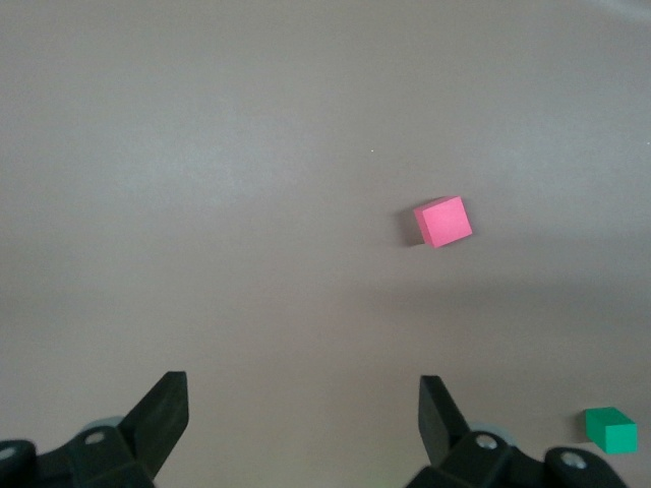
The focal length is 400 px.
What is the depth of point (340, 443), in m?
0.692
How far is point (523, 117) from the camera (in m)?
0.613
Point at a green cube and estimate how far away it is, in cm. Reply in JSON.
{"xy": [611, 429], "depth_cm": 63.5}
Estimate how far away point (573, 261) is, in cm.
64.2
